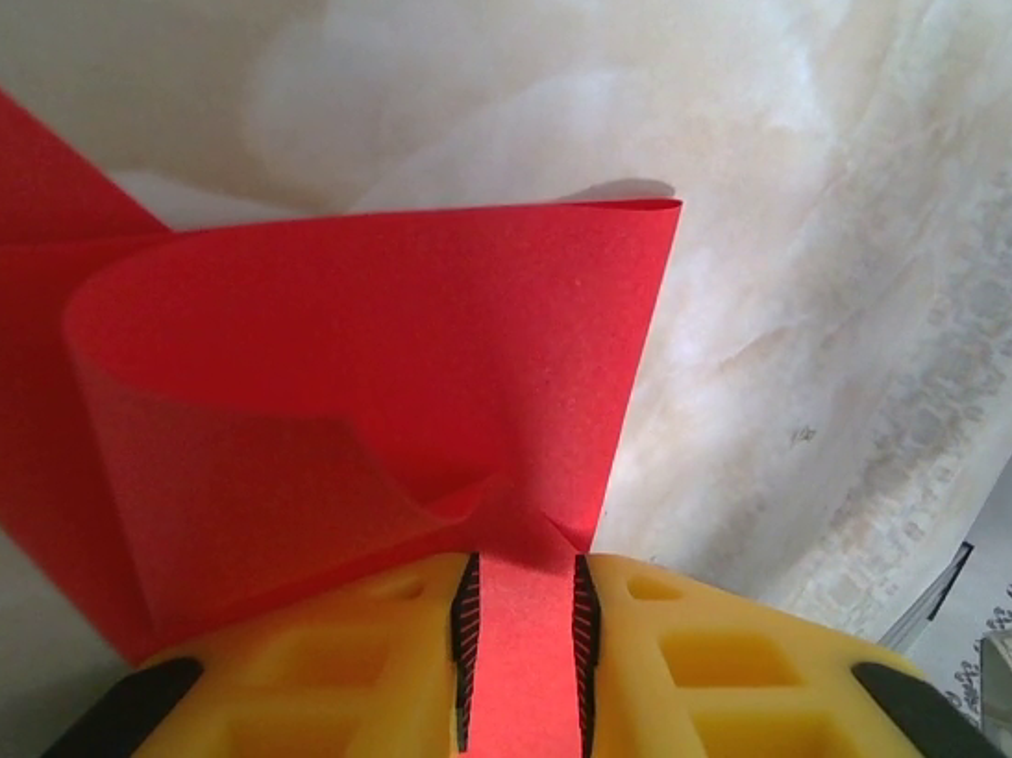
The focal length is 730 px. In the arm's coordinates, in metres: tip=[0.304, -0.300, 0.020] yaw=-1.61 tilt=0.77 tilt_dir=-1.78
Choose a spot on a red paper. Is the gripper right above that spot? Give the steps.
Red paper: at (224, 424)
Where the gripper would land: (505, 568)
Offset right in the picture ~ -0.028 m
Offset up in the picture ~ 0.040 m
Picture right, in the arm's axes = (cos(yaw), sin(yaw)) = (cos(-1.61), sin(-1.61)) = (-0.039, -0.999)
Picture up, in the arm's axes = (-sin(yaw), cos(yaw)) = (0.999, -0.039)
Move = offset right * picture right + offset up * picture up = -0.028 * (-0.039, -0.999) + 0.040 * (0.999, -0.039) = (0.041, 0.026) m
Goal = tip + move = (0.304, -0.300) + (0.041, 0.026) = (0.345, -0.274) m
Distance to move = sqrt(0.041**2 + 0.026**2) = 0.049 m
Lined up (within 0.02 m)? 0.049 >= 0.02, so no
